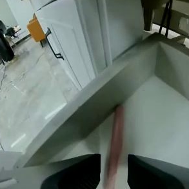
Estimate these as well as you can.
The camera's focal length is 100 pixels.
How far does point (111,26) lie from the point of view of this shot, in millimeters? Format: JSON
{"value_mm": 84}
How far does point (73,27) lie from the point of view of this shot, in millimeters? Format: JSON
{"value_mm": 102}
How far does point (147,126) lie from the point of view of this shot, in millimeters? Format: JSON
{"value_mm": 96}
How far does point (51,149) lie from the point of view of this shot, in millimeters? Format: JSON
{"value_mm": 94}
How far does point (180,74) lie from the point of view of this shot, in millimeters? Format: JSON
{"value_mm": 81}
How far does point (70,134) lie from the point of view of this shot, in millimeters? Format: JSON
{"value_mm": 97}
